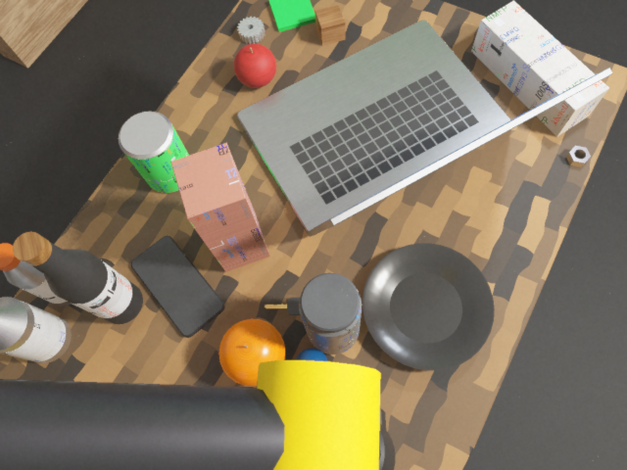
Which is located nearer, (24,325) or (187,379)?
(24,325)

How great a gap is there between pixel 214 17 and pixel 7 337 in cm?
146.2

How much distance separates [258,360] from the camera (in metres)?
0.62

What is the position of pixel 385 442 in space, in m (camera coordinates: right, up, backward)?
(0.056, -0.160, -0.406)

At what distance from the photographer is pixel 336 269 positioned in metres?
0.73

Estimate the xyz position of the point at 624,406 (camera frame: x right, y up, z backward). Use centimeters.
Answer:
(75.0, -41.4, -127.0)

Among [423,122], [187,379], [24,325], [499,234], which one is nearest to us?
[24,325]

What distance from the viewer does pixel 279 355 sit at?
638 mm

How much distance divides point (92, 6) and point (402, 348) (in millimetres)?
1741

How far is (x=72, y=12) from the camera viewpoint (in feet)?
5.93

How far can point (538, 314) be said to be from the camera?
1.36 metres

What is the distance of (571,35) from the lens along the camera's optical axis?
1672 millimetres

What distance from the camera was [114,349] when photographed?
0.71 metres

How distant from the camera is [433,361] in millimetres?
661

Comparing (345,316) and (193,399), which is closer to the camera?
(193,399)

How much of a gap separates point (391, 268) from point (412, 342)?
0.330 feet

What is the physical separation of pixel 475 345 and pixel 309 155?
354 millimetres
